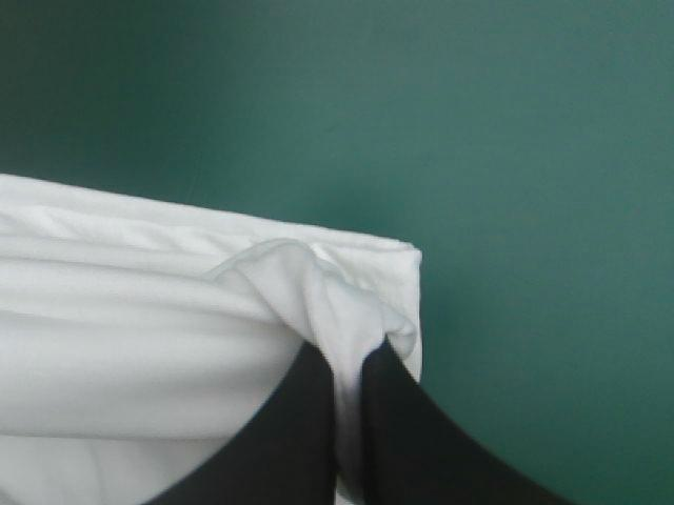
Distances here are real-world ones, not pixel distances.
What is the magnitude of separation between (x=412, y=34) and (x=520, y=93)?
0.05 metres

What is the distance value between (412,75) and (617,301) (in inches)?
4.47

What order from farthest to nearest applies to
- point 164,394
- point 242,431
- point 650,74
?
1. point 650,74
2. point 164,394
3. point 242,431

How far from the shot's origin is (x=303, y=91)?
0.20 m

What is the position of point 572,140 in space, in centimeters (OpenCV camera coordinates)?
(8.8, -3.3, 19.5)

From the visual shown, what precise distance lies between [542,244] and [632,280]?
0.115ft

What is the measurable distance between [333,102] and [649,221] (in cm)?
12.5

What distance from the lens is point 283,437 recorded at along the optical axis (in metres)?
0.08

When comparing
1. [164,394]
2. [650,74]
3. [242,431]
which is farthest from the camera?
[650,74]

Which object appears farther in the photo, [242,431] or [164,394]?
[164,394]

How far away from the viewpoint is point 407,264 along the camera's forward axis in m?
0.18

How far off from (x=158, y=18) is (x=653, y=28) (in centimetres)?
18.5

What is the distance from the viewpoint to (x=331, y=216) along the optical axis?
198 millimetres

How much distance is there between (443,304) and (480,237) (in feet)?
0.10

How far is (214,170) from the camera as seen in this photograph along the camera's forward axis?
7.84 inches

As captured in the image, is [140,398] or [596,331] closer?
[140,398]

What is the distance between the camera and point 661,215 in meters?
0.19

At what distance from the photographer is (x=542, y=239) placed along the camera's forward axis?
0.640 feet

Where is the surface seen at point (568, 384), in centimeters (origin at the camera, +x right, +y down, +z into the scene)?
(8.6, 5.8, 19.5)

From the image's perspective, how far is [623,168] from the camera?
19.4 cm

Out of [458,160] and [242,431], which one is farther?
[458,160]

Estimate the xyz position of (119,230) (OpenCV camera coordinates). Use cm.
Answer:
(-7.2, 0.1, 17.3)

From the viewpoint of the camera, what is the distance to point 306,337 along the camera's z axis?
0.12 metres
